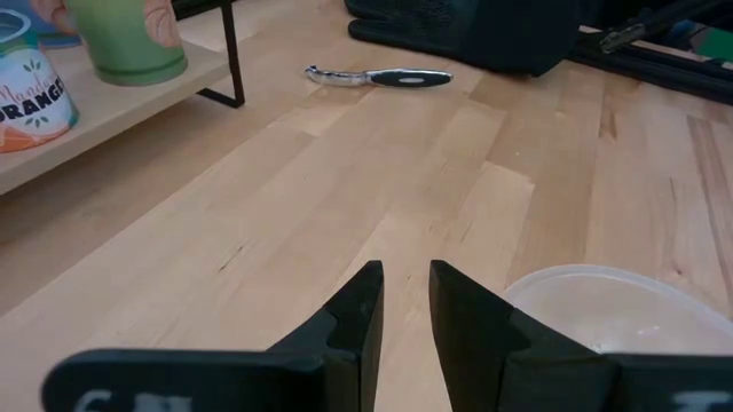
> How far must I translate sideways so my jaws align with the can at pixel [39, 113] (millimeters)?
Left: 203 mm
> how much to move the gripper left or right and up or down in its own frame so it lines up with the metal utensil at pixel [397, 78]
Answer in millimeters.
Right: 19 mm; up: 53 mm
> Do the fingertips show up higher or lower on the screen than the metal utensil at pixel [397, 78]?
Lower
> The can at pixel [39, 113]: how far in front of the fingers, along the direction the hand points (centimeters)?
Roughly 12.3 cm
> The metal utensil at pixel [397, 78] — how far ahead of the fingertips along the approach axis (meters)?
Roughly 0.331 m
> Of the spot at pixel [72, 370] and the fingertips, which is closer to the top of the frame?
The fingertips
